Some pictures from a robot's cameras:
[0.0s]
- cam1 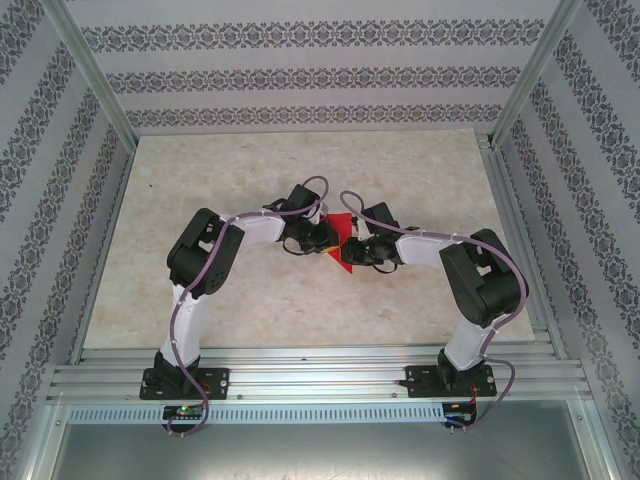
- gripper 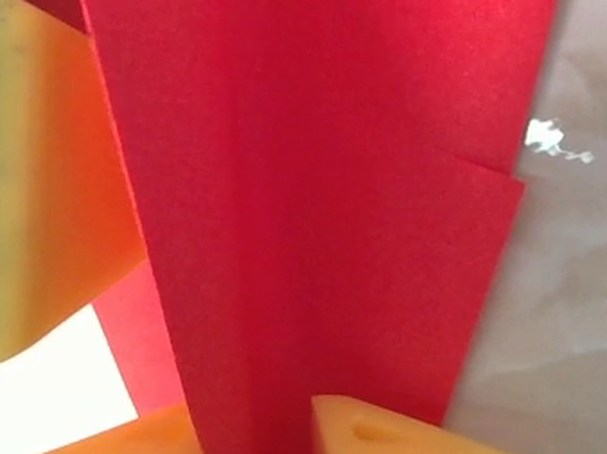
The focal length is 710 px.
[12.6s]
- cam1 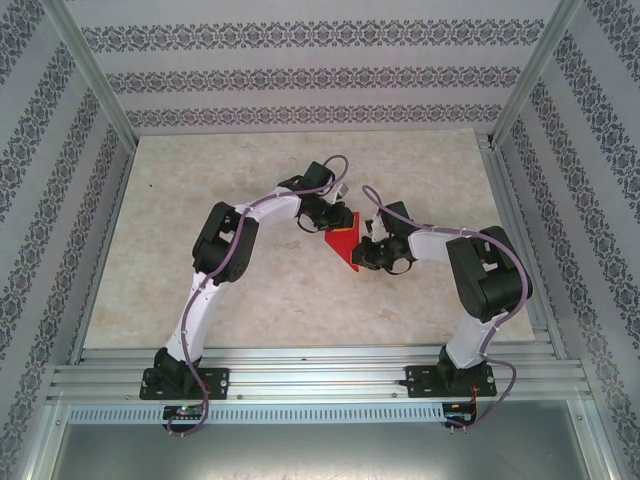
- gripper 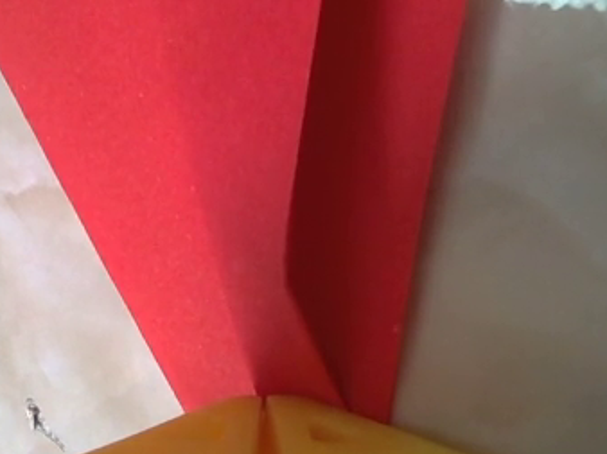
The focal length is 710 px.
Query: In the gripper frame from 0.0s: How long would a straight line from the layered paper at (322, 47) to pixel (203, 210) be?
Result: 2.9 cm
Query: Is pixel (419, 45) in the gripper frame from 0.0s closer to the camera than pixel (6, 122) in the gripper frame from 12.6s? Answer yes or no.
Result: Yes
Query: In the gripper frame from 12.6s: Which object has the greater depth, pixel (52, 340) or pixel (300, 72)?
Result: Pixel (52, 340)
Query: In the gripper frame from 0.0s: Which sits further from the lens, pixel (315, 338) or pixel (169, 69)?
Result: Pixel (315, 338)
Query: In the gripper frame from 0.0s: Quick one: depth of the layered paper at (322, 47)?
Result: 8.5 cm
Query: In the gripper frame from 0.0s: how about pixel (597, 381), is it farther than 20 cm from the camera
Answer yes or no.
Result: No
